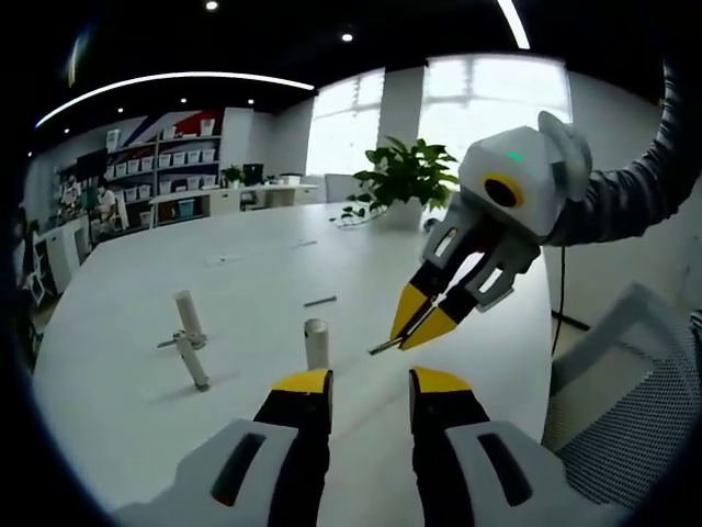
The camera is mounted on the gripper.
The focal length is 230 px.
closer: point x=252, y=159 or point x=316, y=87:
point x=316, y=87
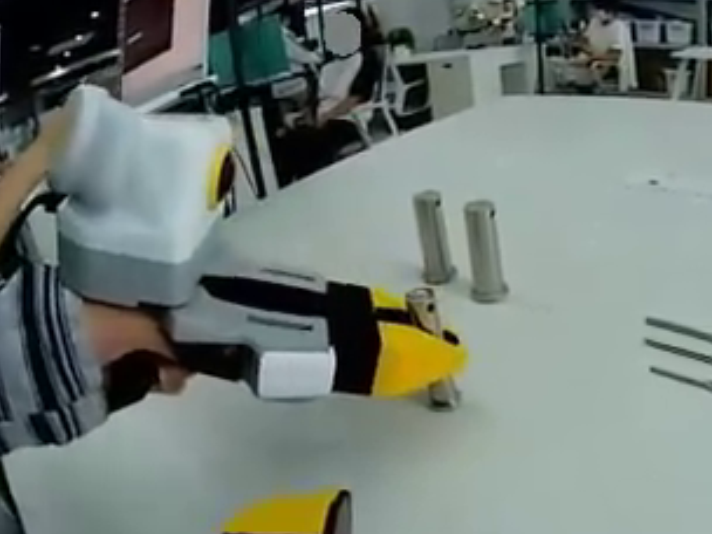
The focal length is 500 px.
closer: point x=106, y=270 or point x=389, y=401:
point x=106, y=270
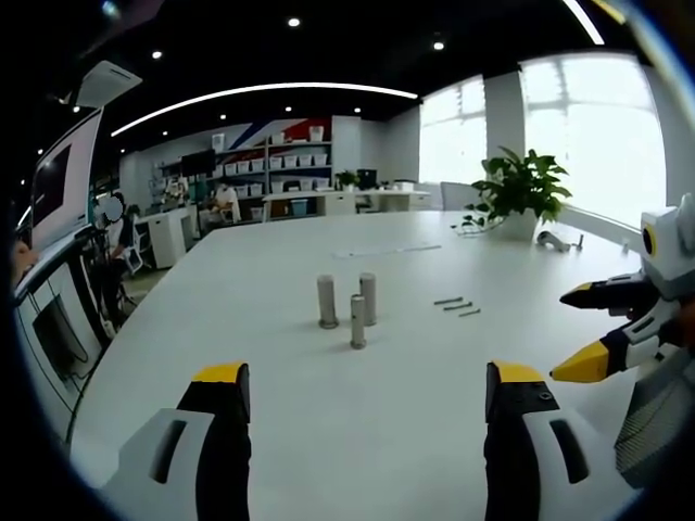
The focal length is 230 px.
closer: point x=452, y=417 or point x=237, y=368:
point x=237, y=368
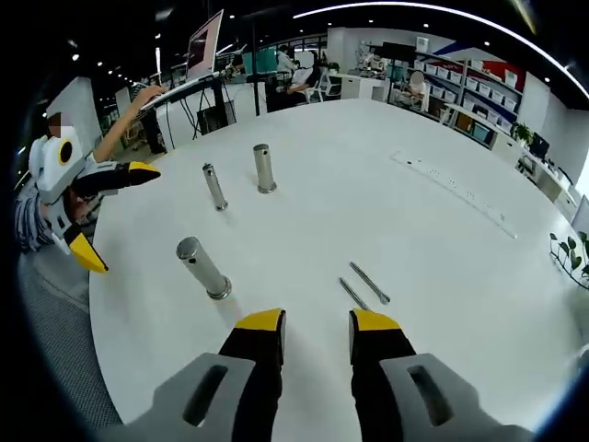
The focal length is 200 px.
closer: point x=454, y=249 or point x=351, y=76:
point x=454, y=249
